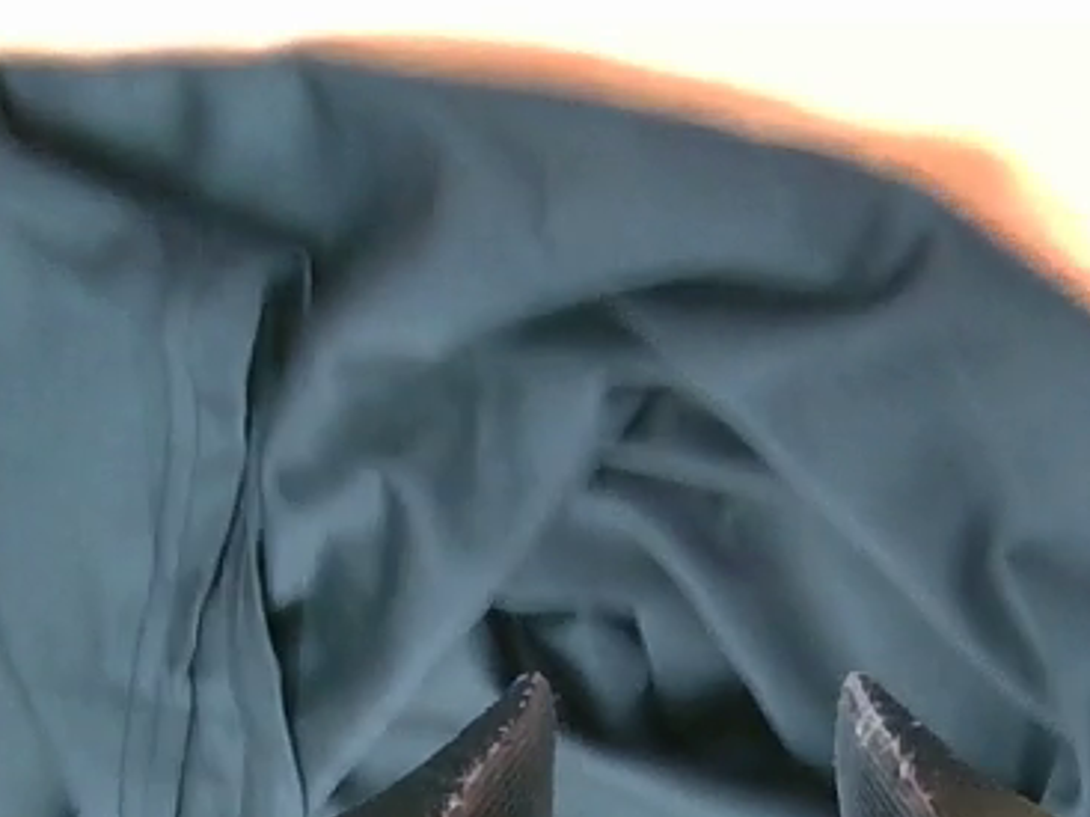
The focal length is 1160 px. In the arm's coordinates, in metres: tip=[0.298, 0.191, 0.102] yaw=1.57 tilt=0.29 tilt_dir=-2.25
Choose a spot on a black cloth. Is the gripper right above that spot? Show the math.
Black cloth: at (325, 396)
Where the gripper would land: (785, 427)
Error right in the image ≈ -0.084 m
Error up in the image ≈ -0.001 m
Image right, in the arm's axes = (cos(yaw), sin(yaw)) = (cos(1.57), sin(1.57)) = (0.001, 1.000)
Image up, in the arm's axes = (-sin(yaw), cos(yaw)) = (-1.000, 0.001)
Move = error right × image right + error up × image up = -0.084 × (0.001, 1.000) + (-0.001) × (-1.000, 0.001) = (0.001, -0.084) m
Target = tip + move = (0.298, 0.191) + (0.001, -0.084) = (0.299, 0.107) m
Distance to move = √(0.001² + (-0.084)²) = 0.084 m
Lined up (within 0.02 m)? 0.084 ≥ 0.02, so no
